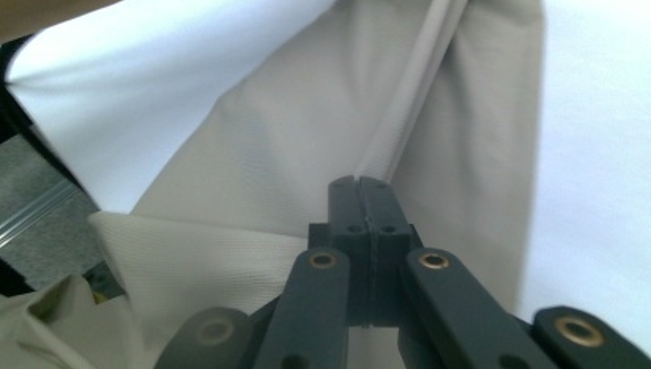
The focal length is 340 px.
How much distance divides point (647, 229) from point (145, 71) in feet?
1.113

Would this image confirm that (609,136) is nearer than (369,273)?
No

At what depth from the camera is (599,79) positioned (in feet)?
0.720

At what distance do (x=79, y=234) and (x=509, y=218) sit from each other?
123.2 centimetres

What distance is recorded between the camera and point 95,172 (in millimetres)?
222

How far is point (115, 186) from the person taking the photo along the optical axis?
21.2 cm

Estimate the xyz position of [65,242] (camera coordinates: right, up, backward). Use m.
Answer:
(-0.795, -0.176, -1.039)

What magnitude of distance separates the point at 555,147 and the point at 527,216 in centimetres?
5.2

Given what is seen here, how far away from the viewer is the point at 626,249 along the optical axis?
0.154 meters

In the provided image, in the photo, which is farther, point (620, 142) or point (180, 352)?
point (620, 142)

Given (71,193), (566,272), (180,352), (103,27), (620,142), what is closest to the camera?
(180,352)

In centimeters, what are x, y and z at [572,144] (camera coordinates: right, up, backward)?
(14.0, 2.3, -19.2)

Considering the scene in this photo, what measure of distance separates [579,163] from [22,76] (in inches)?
16.62

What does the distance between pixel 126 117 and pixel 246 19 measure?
13.9 centimetres

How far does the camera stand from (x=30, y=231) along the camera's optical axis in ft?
3.520

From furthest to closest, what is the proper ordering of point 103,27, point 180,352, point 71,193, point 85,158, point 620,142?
point 71,193, point 103,27, point 85,158, point 620,142, point 180,352

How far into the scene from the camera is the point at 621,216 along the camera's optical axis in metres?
0.164

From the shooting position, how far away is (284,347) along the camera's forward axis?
4.9cm

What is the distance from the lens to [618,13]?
0.853ft

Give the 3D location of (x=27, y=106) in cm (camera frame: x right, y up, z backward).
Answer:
(-23.6, 6.2, -27.0)

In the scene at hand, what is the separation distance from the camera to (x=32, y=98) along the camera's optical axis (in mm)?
274

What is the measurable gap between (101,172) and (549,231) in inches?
10.27

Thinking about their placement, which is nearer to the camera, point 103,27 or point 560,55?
point 560,55
